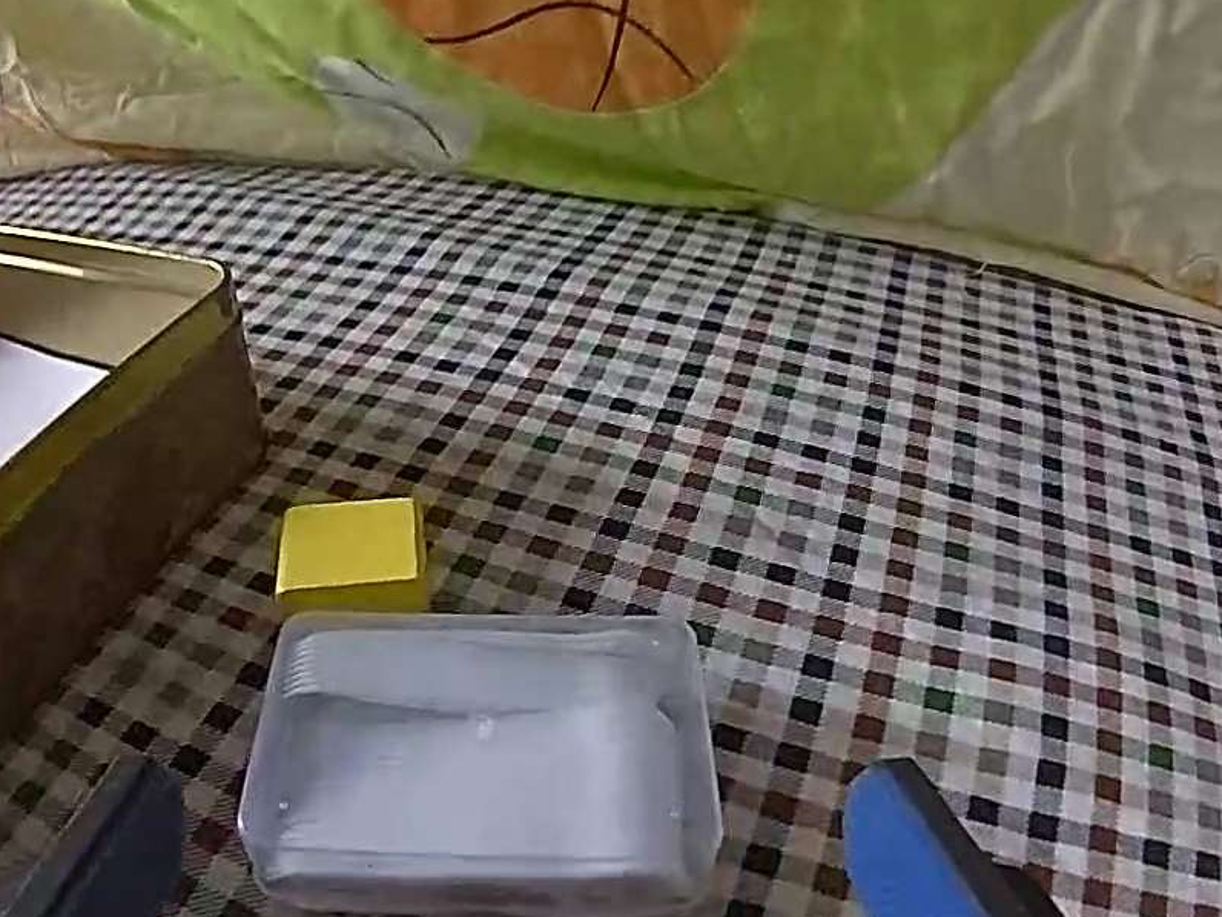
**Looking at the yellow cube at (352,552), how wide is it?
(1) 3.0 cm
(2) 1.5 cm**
(1)

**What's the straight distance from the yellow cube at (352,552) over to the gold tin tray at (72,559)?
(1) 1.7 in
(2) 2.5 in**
(2)

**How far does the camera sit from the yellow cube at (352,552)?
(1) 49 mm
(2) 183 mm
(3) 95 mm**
(2)

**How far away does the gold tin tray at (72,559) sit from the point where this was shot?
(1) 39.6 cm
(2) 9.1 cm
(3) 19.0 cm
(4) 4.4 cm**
(3)

